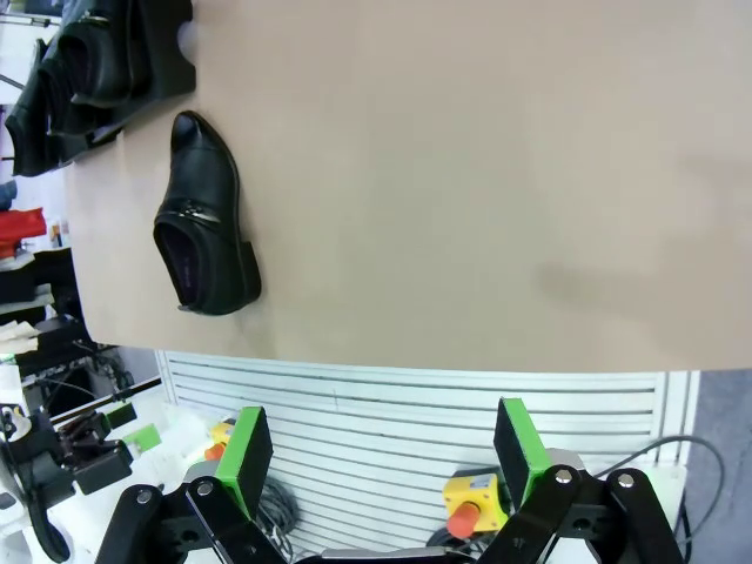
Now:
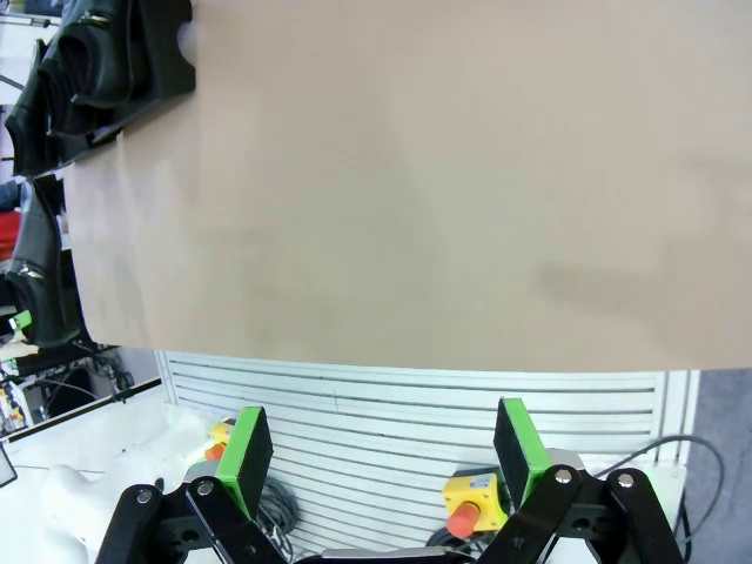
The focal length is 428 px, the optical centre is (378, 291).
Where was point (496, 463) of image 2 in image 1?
[496, 463]
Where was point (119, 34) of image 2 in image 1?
[119, 34]
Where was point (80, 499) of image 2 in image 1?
[80, 499]
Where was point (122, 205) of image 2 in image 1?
[122, 204]
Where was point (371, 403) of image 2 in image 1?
[372, 403]
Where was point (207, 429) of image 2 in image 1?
[207, 429]
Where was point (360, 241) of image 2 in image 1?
[360, 241]
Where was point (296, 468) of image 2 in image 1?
[296, 468]
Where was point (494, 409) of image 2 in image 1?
[494, 409]
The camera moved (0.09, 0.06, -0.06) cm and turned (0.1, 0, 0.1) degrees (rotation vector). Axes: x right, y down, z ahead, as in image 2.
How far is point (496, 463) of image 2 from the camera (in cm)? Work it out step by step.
Match in image 1: (496, 463)
Lens distortion: too large to triangulate
Estimated depth ≈ 55.8 cm
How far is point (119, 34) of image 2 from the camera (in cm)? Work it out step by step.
Match in image 1: (119, 34)
Lens distortion: too large to triangulate
Estimated depth ≈ 39.4 cm
